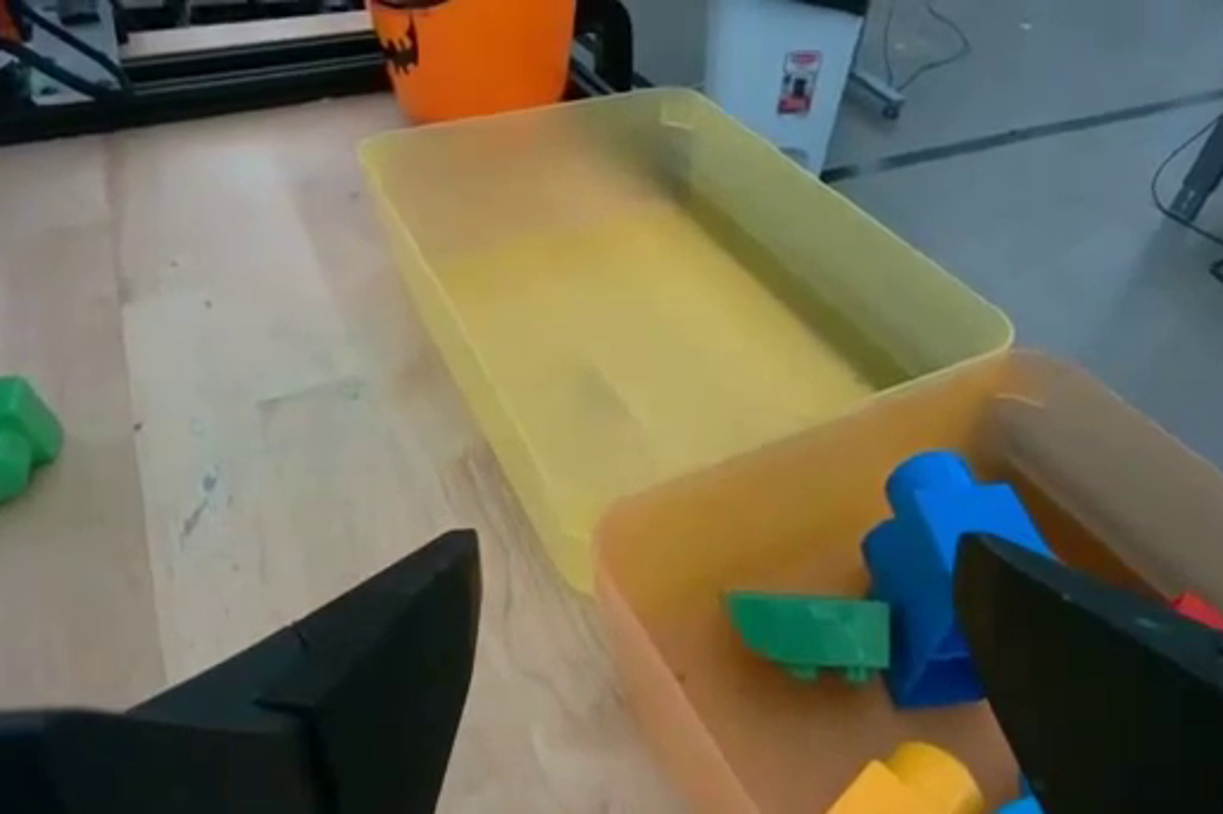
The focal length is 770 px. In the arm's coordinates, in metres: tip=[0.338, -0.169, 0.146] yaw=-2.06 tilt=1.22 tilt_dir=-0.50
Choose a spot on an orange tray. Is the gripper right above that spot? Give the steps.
Orange tray: at (1124, 515)
Going straight down, the gripper lands: below the image
Offset right in the image ≈ 0.157 m
Offset up in the image ≈ 0.112 m
Image right, in the arm's axes = (cos(yaw), sin(yaw)) = (cos(-2.06), sin(-2.06)) = (-0.470, -0.883)
Image up, in the arm's axes = (-sin(yaw), cos(yaw)) = (0.883, -0.470)
Move = offset right · image right + offset up · image up = 0.157 · (-0.470, -0.883) + 0.112 · (0.883, -0.470) = (0.025, -0.191) m
Target = tip + move = (0.338, -0.169) + (0.025, -0.191) = (0.363, -0.360) m
Distance to move = √(0.025² + (-0.191)²) = 0.193 m
Lined up (within 0.02 m)? 0.193 ≥ 0.02, so no
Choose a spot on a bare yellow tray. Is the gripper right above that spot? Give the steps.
Bare yellow tray: at (672, 310)
Going straight down, the gripper lands: below the image
Offset right in the image ≈ 0.004 m
Offset up in the image ≈ 0.264 m
Image right, in the arm's axes = (cos(yaw), sin(yaw)) = (cos(-2.06), sin(-2.06)) = (-0.470, -0.883)
Image up, in the arm's axes = (-sin(yaw), cos(yaw)) = (0.883, -0.470)
Move = offset right · image right + offset up · image up = 0.004 · (-0.470, -0.883) + 0.264 · (0.883, -0.470) = (0.231, -0.128) m
Target = tip + move = (0.338, -0.169) + (0.231, -0.128) = (0.569, -0.297) m
Distance to move = √(0.231² + (-0.128)²) = 0.264 m
Lined up (within 0.02 m)? 0.264 ≥ 0.02, so no
